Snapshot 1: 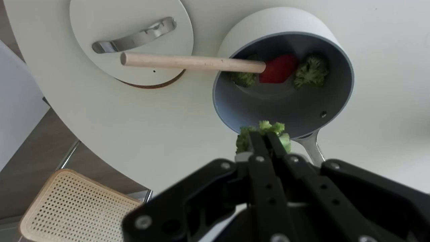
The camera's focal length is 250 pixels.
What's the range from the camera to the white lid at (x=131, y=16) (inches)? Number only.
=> 15.8
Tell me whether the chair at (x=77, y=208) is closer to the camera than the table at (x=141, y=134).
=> Nope.
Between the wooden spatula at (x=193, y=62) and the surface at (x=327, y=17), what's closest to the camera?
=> wooden spatula at (x=193, y=62)
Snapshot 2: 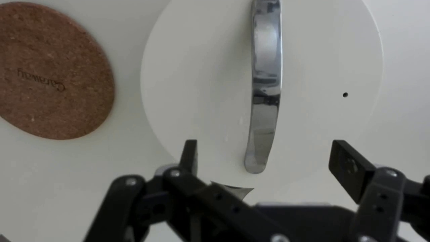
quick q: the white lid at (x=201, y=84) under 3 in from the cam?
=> Nope.
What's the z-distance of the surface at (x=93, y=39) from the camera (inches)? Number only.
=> 12.2
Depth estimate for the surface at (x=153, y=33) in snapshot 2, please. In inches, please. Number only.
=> 7.5
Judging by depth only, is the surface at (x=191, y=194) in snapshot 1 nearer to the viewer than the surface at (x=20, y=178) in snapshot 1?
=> Yep.
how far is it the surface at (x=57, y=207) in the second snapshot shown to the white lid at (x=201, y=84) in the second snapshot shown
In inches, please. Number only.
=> 15.8
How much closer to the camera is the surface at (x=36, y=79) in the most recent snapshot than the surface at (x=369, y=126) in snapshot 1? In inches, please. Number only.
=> 9.8
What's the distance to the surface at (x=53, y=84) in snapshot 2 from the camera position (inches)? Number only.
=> 12.9
